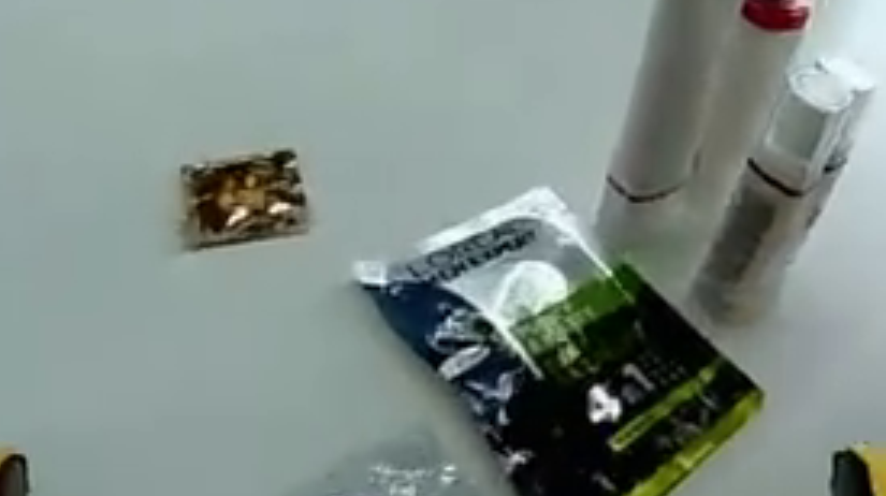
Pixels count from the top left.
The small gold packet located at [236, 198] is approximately 6.4 centimetres in width.
